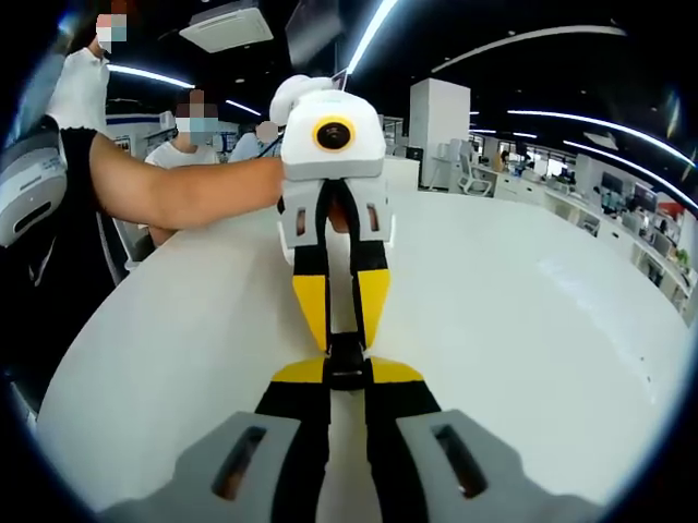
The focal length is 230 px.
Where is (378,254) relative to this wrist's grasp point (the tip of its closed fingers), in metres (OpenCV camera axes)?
(0.010, -0.058, 0.025)

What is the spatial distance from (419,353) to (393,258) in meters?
0.135

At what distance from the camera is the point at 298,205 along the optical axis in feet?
0.535

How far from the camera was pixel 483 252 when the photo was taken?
28.0 centimetres

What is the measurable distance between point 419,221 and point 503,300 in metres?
0.224

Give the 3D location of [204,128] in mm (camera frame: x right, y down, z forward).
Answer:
(-515, -470, 602)

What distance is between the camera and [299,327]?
0.532 ft

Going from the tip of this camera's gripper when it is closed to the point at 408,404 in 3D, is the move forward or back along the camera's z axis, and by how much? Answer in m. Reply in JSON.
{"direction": "back", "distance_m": 0.063}

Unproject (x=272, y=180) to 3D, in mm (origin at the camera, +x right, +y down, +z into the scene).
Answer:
(-93, -96, 260)

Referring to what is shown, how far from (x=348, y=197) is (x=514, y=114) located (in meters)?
5.927

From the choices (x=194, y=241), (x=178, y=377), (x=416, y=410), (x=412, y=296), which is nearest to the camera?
(x=416, y=410)

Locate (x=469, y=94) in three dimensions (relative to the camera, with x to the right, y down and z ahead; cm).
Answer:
(258.4, -349.2, 339.3)

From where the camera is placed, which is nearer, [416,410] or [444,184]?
[416,410]

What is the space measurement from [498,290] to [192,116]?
954 mm

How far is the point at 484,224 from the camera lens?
0.387m

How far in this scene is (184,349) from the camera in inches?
5.06

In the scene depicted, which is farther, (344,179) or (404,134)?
(404,134)

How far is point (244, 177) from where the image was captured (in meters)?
0.254

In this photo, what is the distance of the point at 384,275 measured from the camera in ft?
0.478

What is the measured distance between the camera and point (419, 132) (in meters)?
4.189

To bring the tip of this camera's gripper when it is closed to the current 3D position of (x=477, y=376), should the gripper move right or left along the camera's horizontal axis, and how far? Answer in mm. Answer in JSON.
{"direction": "right", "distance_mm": 73}

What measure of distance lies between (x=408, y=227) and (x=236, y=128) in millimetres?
5665

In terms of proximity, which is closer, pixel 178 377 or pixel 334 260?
pixel 178 377

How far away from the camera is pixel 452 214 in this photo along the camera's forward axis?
435mm

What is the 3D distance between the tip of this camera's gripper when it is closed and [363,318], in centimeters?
2.1

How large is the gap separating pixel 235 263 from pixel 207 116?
72.7cm

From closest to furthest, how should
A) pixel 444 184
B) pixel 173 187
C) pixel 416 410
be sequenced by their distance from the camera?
1. pixel 416 410
2. pixel 173 187
3. pixel 444 184
